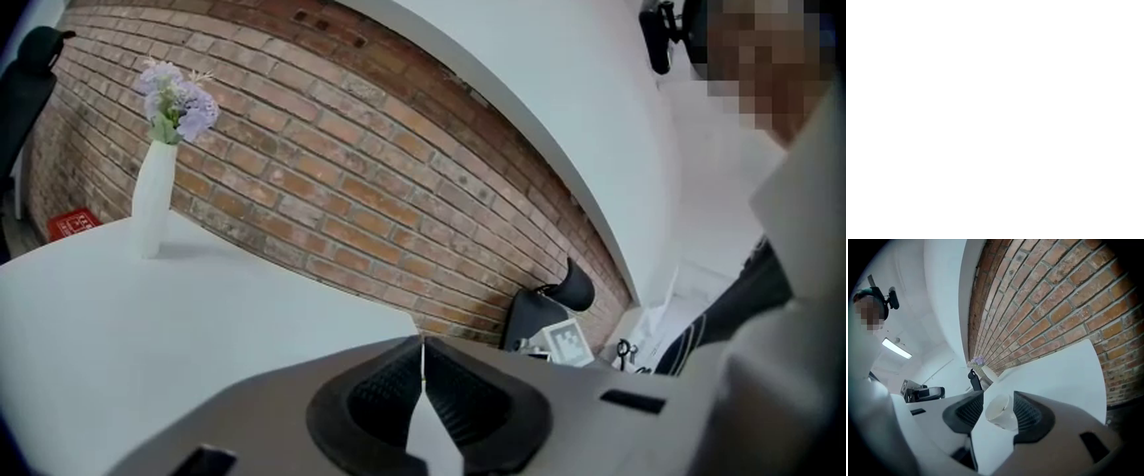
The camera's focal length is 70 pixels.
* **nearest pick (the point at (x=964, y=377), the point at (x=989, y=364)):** The point at (x=989, y=364)
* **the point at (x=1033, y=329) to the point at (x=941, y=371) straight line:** 335.1 cm
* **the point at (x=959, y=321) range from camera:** 58.1 cm
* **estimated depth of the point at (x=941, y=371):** 245.3 cm
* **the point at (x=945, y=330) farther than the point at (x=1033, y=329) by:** 108.7 cm
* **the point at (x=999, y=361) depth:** 84.4 cm
